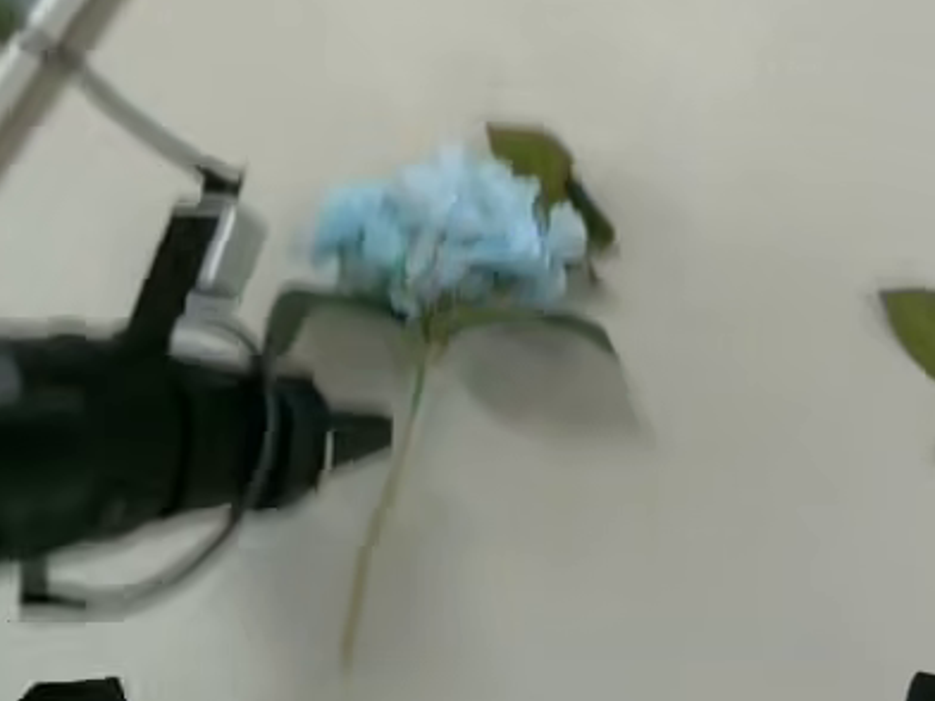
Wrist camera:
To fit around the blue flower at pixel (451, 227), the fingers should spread 0.077 metres.
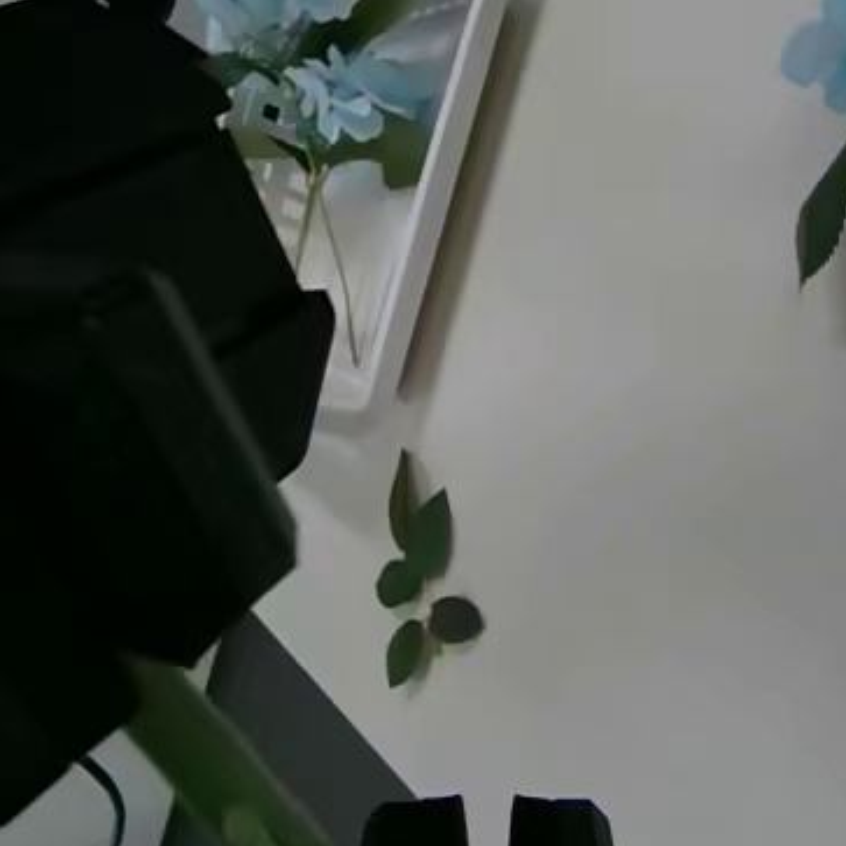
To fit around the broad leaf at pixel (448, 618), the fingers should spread 0.027 metres.
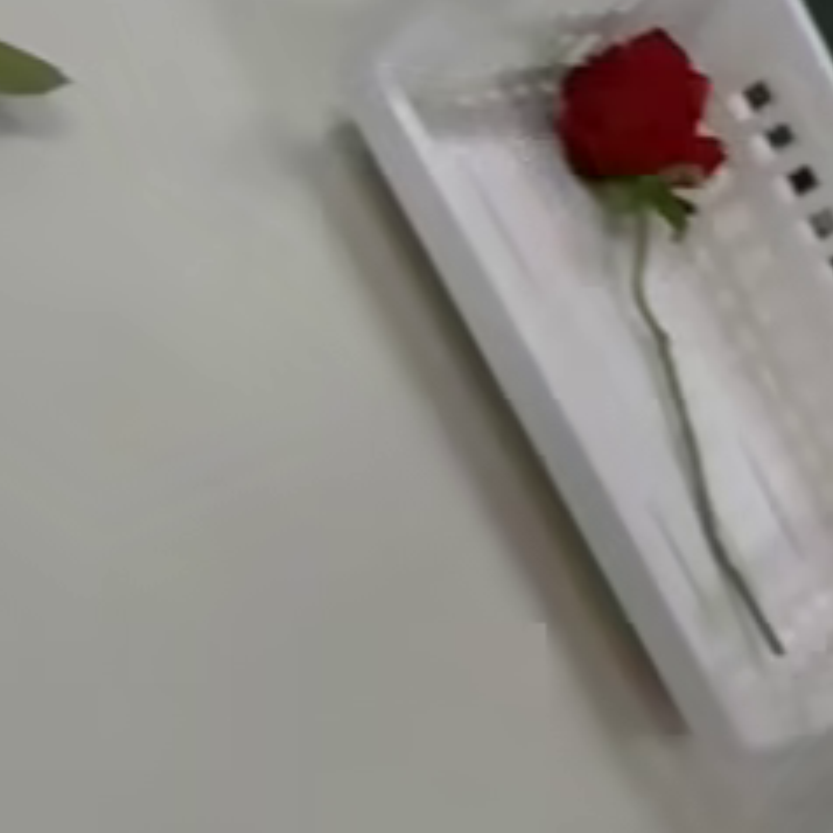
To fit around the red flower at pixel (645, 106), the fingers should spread 0.075 metres.
